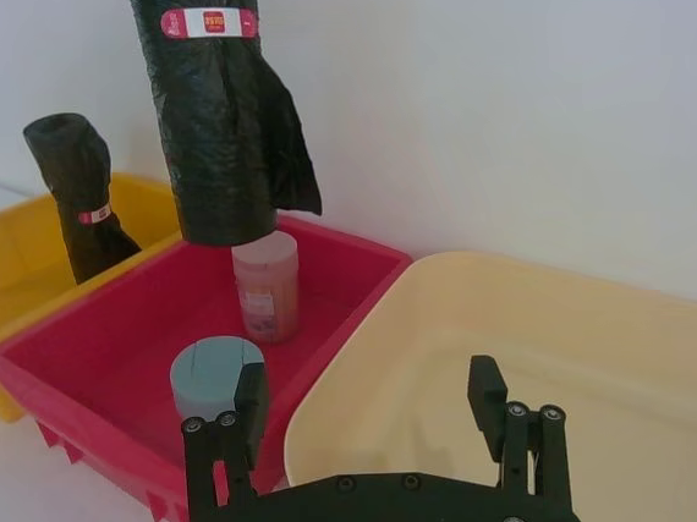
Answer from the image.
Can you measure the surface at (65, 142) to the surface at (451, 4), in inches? about 11.3 inches
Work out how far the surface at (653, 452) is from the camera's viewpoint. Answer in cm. about 31.1 centimetres
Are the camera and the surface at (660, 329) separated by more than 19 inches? nope
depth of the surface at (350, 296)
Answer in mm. about 419 millimetres
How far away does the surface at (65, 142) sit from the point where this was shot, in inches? about 13.7 inches
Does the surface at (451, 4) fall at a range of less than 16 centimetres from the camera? nope
